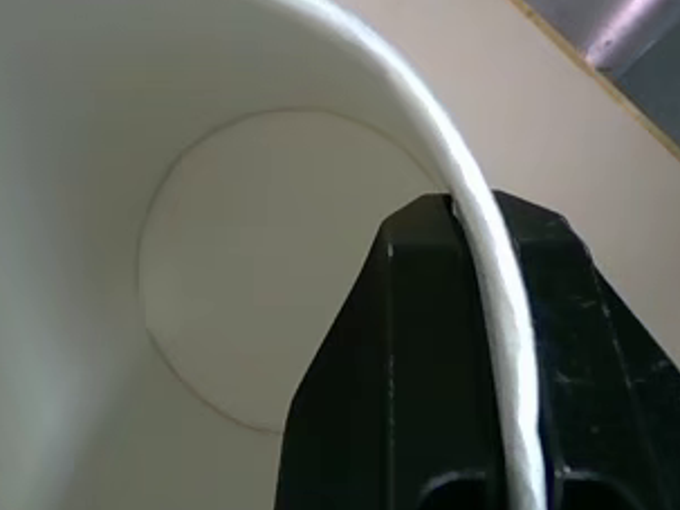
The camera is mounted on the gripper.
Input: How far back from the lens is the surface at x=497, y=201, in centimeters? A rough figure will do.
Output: 8
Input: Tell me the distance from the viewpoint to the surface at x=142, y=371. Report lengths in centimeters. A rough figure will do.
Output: 14
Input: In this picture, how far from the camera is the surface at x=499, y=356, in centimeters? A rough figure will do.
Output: 6
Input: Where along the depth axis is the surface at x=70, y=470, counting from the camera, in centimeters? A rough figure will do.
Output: 12
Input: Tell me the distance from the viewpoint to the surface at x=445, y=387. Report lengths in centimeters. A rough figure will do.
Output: 6
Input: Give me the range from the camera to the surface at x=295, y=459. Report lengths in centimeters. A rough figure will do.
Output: 6
